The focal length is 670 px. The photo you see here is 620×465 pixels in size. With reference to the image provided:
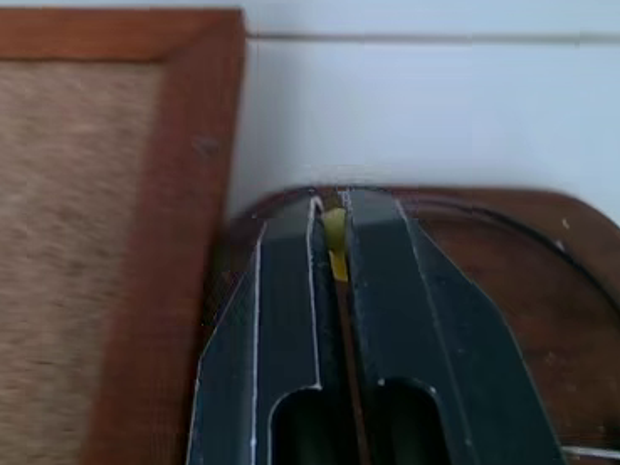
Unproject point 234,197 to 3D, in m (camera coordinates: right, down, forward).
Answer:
(-0.016, -0.008, 0.142)

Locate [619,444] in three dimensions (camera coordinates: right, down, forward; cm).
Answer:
(5.6, 3.8, 12.7)

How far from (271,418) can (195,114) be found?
9.7 centimetres

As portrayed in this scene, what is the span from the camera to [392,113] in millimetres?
155

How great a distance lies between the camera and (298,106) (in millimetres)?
153

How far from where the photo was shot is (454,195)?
14.4cm

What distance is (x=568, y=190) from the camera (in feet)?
0.48

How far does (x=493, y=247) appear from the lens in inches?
5.50

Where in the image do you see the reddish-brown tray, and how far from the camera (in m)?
[593, 294], 0.137 m

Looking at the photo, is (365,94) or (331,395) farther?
(365,94)

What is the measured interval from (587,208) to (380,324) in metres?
0.09

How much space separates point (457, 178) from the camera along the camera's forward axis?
0.485 feet

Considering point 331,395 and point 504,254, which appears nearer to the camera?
point 331,395

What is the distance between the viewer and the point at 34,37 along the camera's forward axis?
153mm

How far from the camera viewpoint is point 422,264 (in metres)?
0.07

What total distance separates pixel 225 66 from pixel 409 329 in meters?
0.10

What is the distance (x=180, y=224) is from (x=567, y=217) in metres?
0.08
